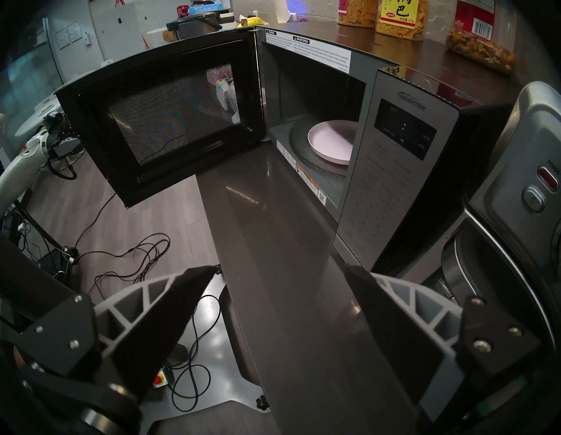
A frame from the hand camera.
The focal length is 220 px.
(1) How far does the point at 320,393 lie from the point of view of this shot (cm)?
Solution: 25.6 cm
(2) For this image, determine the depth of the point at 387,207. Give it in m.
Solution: 0.225 m
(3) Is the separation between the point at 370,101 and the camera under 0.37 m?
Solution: Yes
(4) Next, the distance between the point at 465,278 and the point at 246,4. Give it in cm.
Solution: 184.7 cm
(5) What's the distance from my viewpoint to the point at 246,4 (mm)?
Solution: 1209 mm
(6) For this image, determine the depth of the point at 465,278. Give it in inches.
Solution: 4.9 in
